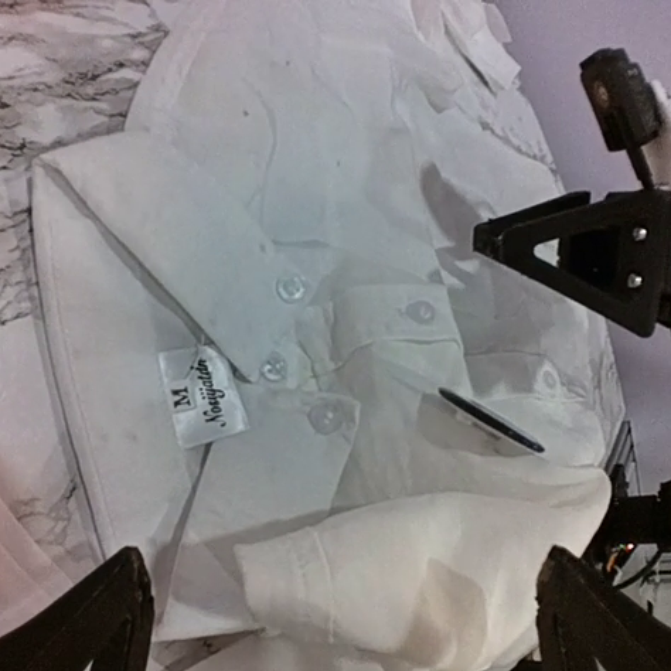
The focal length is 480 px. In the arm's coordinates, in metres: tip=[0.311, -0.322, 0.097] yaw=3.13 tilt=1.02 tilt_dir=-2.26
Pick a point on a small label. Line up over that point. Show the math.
Small label: at (198, 385)
Where the gripper would land: (341, 583)
Offset right in the image ≈ 0.003 m
Offset up in the image ≈ 0.053 m
Image right, in the arm's axes = (cos(yaw), sin(yaw)) = (cos(3.13), sin(3.13)) = (-1.000, 0.012)
Image up, in the arm's axes = (-sin(yaw), cos(yaw)) = (-0.012, -1.000)
Move = offset right * image right + offset up * image up = 0.003 * (-1.000, 0.012) + 0.053 * (-0.012, -1.000) = (-0.004, -0.053) m
Target = tip + move = (0.311, -0.322) + (-0.004, -0.053) = (0.307, -0.375) m
Distance to move = sqrt((-0.004)^2 + (-0.053)^2) = 0.053 m
Lined up before moving (within 0.02 m)? 0.053 >= 0.02, so no
